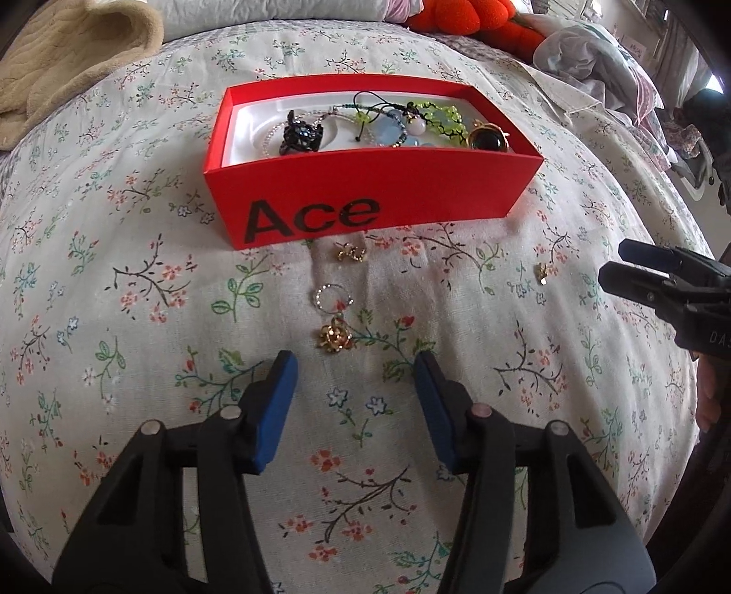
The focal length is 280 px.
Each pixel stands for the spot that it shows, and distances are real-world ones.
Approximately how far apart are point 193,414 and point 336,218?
0.386 ft

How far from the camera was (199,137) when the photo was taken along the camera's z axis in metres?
0.179

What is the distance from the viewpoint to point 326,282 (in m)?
0.141

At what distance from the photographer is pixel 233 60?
0.247 meters

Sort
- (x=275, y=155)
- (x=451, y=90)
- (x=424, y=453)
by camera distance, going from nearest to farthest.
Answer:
(x=424, y=453) → (x=275, y=155) → (x=451, y=90)

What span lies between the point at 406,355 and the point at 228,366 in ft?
0.265

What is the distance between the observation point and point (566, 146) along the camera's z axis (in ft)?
0.842

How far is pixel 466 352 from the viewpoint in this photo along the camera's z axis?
0.400 feet

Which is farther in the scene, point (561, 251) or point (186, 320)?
point (561, 251)

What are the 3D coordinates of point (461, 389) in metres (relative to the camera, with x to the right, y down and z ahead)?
(0.037, 0.035, 0.088)

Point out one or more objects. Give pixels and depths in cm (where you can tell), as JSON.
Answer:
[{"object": "gold stud", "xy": [542, 271], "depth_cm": 15.5}, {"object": "silver ring", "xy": [332, 296]}, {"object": "gold flower earring", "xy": [335, 339], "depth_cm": 12.8}]

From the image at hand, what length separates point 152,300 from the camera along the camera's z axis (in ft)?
0.391

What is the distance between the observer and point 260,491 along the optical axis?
8.9cm

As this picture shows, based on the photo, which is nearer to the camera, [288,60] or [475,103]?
[475,103]

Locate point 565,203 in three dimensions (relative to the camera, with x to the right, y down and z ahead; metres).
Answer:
(0.196, -0.078, 0.196)

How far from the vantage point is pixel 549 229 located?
17.3 cm

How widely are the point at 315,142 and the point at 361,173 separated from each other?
0.111 ft

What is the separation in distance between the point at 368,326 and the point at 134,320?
0.122 m
